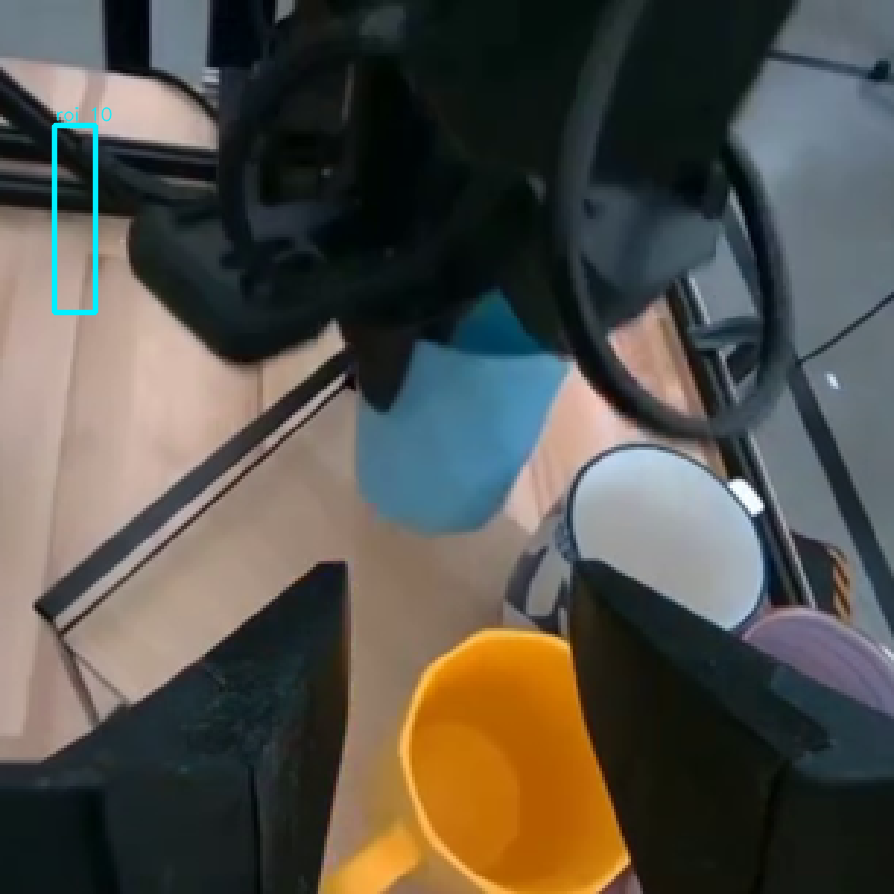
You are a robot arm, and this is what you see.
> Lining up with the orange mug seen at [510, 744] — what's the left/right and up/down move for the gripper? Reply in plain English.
Lining up the fingers on the orange mug seen at [510, 744] means moving them 4.0 centimeters right and 18.1 centimeters down.
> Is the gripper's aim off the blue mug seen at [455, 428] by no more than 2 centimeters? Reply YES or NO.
NO.
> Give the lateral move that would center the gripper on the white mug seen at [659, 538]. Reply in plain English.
Measured sideways from the fingers, the position of the white mug seen at [659, 538] is 9.6 centimeters right.
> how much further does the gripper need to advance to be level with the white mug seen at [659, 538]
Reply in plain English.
The along-axis distance from the fingertips to the white mug seen at [659, 538] works out to 19.1 centimeters.
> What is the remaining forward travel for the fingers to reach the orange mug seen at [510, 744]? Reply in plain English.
Looking down the gripper's axis, the fingertips are behind the orange mug seen at [510, 744] by 18.1 centimeters.
